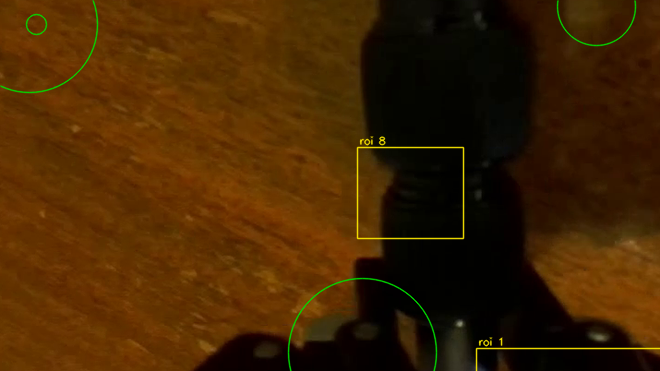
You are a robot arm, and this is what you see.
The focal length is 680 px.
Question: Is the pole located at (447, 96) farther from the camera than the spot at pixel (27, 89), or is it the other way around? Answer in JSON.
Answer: {"estimate": "spot at pixel (27, 89)"}

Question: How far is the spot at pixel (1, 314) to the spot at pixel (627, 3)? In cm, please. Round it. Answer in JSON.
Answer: {"estimate_cm": 27}

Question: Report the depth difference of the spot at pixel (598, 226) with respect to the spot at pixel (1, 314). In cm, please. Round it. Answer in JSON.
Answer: {"estimate_cm": -11}

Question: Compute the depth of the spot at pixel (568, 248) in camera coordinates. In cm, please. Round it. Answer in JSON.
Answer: {"estimate_cm": 18}

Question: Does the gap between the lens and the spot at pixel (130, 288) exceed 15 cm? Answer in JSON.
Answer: {"estimate": true}

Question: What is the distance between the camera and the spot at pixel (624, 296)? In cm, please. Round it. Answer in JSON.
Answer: {"estimate_cm": 18}

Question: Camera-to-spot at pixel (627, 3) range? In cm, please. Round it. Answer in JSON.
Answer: {"estimate_cm": 16}

